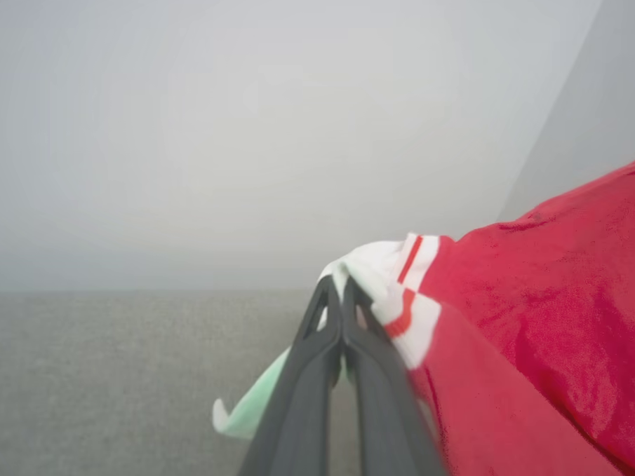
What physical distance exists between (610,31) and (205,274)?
612 millimetres

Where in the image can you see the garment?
(572, 299)

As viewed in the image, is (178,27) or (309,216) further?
(309,216)

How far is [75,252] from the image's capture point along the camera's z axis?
0.44 m

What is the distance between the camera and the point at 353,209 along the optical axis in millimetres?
480

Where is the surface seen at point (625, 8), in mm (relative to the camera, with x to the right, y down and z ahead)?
(371, -278, 362)

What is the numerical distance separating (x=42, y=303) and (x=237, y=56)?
0.950ft

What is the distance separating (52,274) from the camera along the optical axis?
0.43 meters

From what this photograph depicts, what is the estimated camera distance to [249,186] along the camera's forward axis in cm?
44.2

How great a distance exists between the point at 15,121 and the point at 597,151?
2.375ft

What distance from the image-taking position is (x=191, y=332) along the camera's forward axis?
0.31m

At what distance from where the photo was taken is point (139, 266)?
482mm

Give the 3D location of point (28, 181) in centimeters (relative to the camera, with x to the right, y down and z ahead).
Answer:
(-30.9, -6.1, 38.5)

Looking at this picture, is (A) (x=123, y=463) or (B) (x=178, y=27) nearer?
(A) (x=123, y=463)

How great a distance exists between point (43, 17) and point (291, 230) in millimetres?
333

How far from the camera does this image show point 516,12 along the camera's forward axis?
35.5cm

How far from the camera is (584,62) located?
0.40 m

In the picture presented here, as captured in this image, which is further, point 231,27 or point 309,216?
point 309,216
